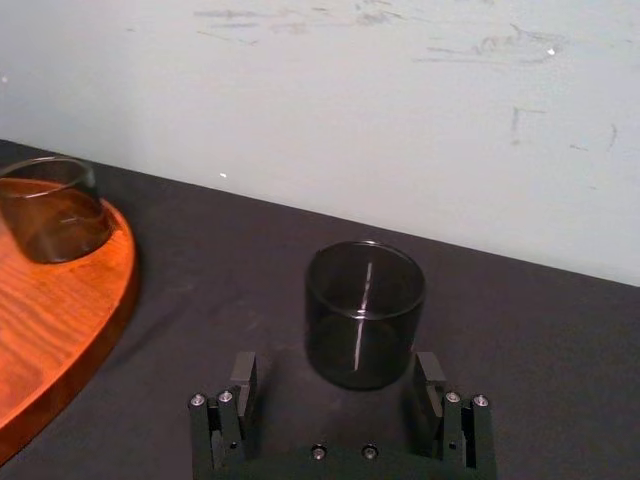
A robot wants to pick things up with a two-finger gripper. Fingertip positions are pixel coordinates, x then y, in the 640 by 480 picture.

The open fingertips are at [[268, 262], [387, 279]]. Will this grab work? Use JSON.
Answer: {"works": false, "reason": "finger_hits_object"}

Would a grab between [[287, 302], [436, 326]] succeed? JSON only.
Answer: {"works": true}

